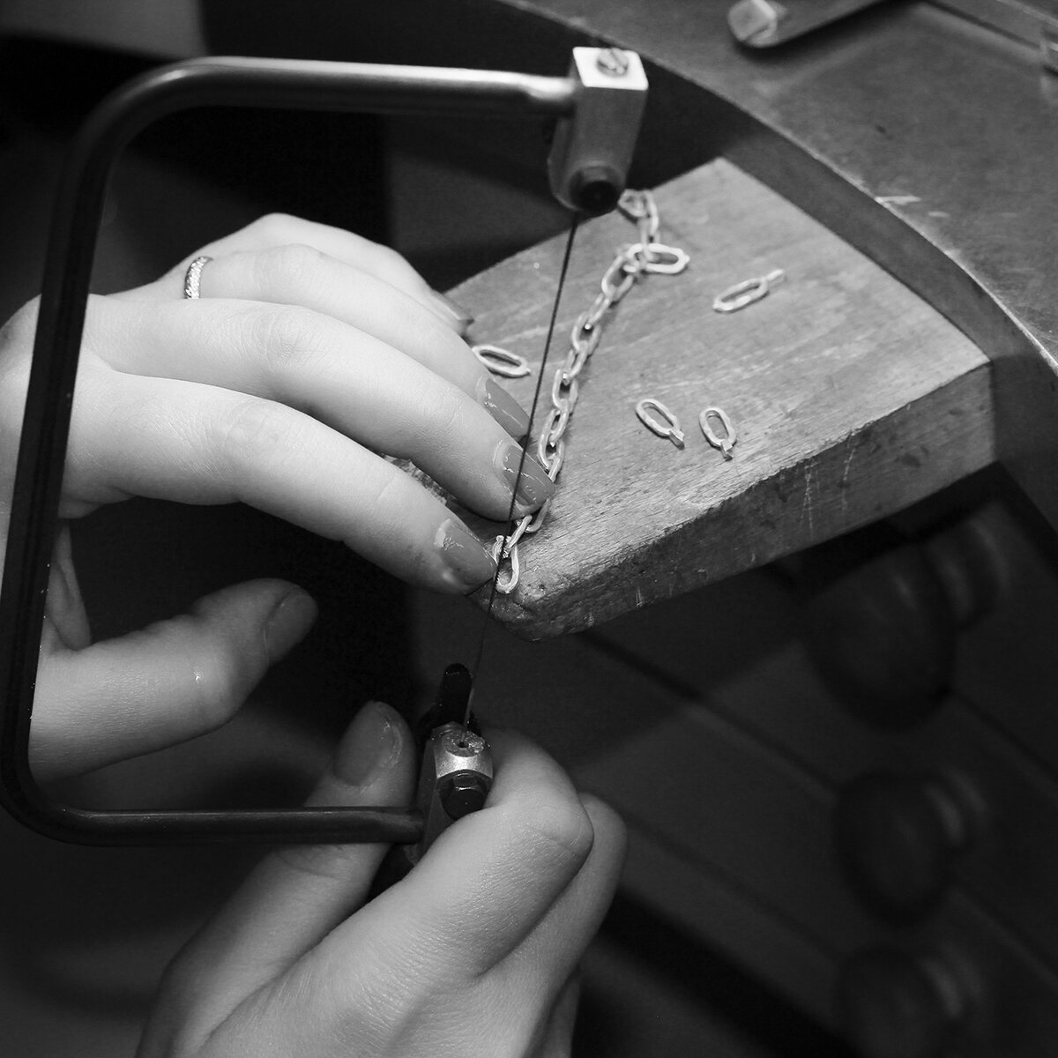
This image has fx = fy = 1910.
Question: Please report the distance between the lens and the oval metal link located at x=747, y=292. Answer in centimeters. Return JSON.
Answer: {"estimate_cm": 38.1}

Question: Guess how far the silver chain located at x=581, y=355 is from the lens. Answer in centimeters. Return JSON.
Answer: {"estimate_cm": 36.4}

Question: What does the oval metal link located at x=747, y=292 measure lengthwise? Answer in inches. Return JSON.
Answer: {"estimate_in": 0.6}

